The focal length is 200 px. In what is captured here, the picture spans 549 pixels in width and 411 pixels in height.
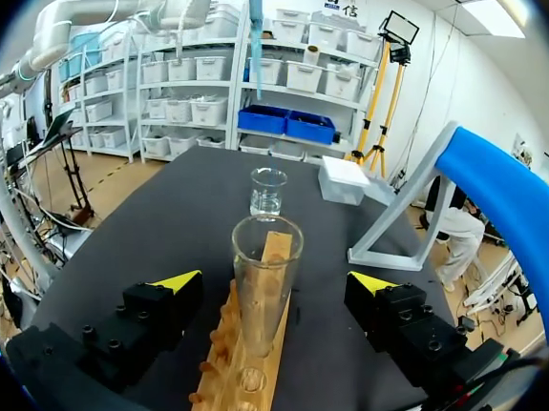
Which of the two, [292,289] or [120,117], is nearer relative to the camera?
[292,289]

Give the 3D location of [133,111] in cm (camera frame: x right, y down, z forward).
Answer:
(-196.8, -130.6, 206.1)

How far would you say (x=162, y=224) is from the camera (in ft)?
1.081

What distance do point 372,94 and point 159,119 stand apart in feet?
6.837

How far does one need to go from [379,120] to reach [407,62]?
81.8 cm

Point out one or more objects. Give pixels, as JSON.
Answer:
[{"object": "test tube", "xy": [264, 286]}]

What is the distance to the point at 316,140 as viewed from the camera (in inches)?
64.21

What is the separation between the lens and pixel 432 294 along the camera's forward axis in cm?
25.9

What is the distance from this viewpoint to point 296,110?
2.060 meters

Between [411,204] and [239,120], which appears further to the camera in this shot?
[411,204]

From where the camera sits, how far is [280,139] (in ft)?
6.639

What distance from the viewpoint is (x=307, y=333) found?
212 mm

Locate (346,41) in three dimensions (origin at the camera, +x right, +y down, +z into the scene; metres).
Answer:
(0.620, -1.428, 1.234)

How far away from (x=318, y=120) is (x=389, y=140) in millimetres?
901

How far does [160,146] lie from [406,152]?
2862 millimetres

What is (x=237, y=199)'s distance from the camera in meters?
0.426

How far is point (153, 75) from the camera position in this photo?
4.850 feet

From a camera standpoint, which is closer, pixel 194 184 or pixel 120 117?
pixel 194 184
